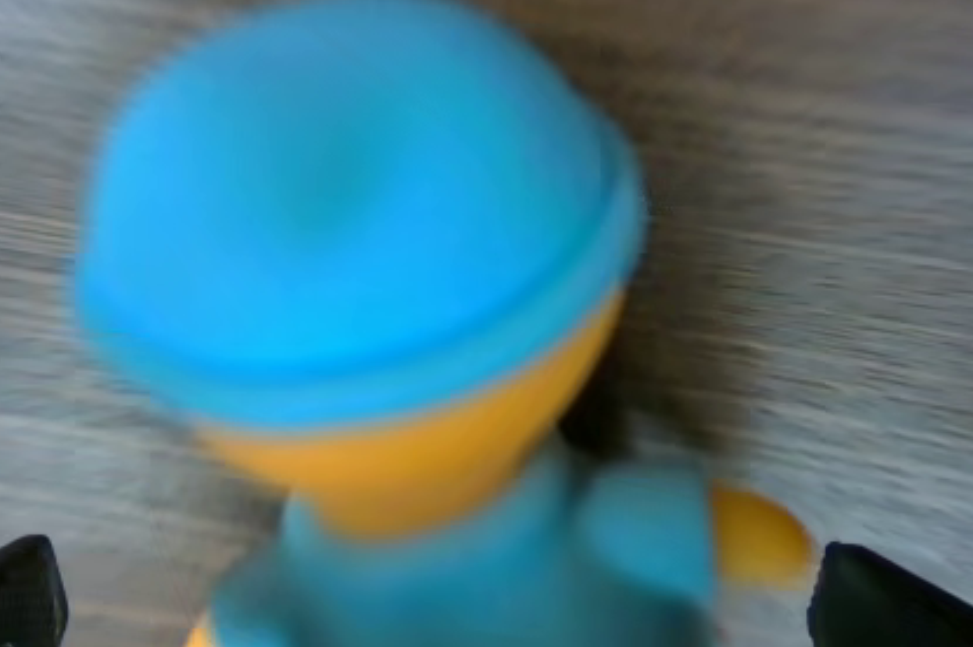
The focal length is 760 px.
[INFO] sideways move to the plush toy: 0.2 inches left.
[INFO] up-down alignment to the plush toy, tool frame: 2.0 inches up.
